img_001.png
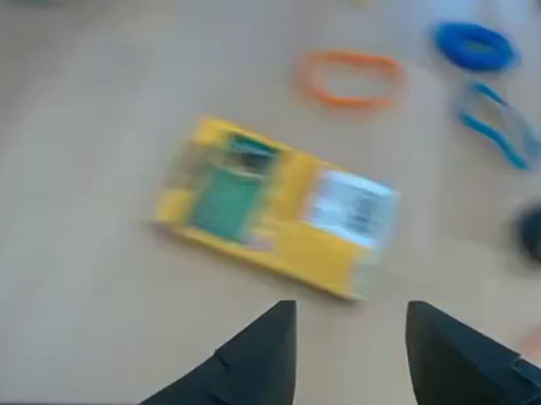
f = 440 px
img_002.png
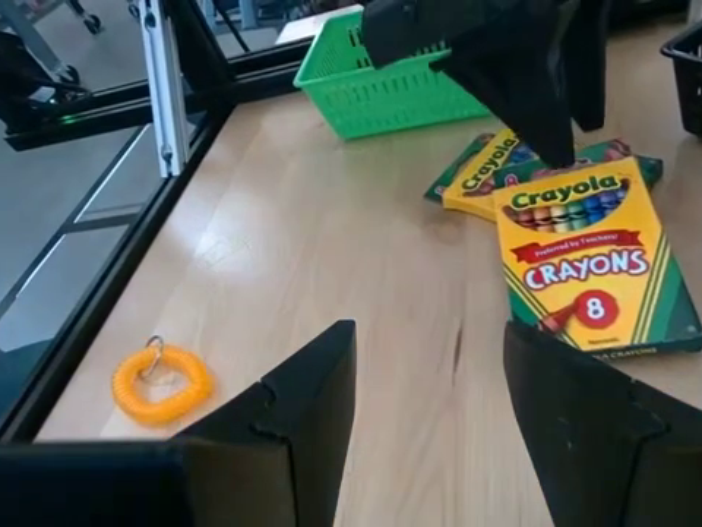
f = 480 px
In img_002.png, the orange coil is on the left.
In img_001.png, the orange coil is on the right.
